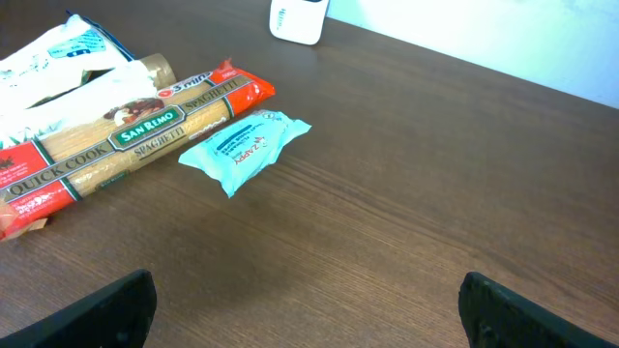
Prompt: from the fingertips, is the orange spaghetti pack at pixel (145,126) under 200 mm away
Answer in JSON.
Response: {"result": false}

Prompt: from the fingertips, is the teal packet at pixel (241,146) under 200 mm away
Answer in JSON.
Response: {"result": false}

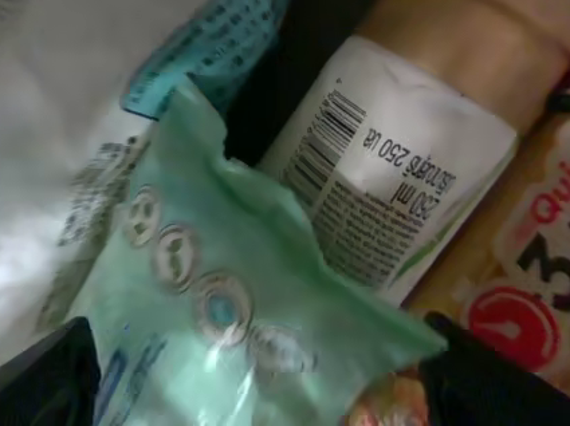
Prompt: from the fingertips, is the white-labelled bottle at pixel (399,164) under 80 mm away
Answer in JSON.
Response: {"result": true}

